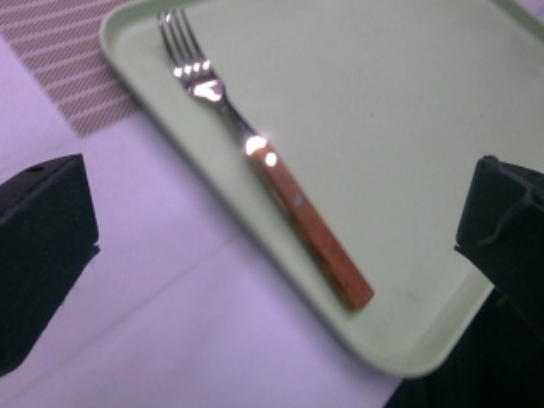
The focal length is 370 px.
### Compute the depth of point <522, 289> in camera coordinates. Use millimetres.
74

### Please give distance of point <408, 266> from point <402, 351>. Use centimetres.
4.7

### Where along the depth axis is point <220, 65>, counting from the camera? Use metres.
0.237

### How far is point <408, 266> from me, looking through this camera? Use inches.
8.3

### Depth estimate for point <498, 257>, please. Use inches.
3.1

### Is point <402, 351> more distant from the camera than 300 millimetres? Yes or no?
No.

